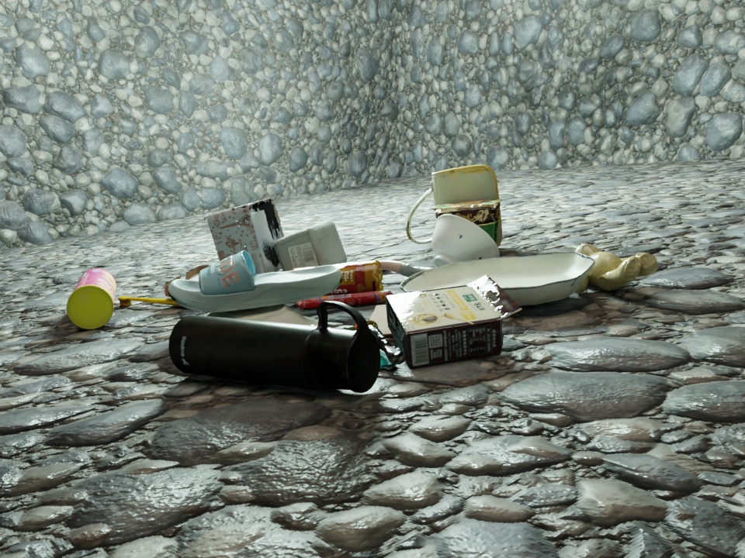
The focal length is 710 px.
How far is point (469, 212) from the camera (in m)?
1.212
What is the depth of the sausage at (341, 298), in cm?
105.6
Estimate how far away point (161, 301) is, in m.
1.224
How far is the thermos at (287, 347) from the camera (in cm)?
75.6
